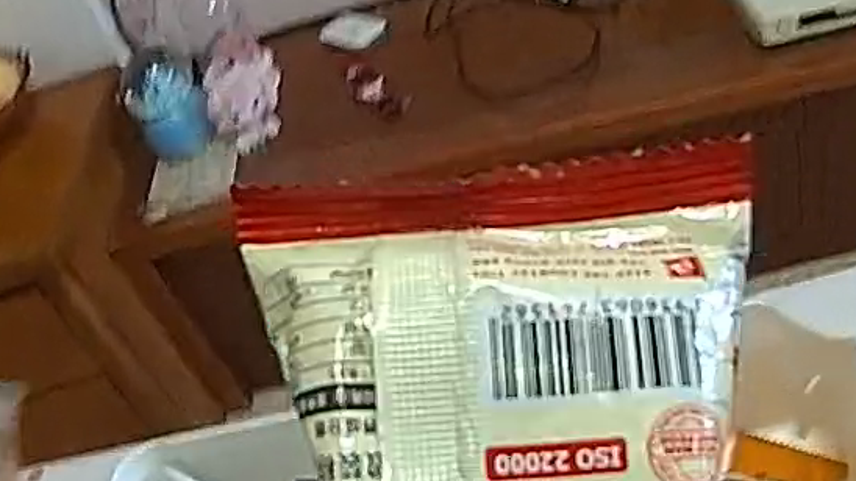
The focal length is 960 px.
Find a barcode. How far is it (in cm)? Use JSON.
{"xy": [538, 349], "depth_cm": 11.7}
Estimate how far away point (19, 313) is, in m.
1.016
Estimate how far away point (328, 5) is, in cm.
136.7
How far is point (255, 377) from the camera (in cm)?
136.9
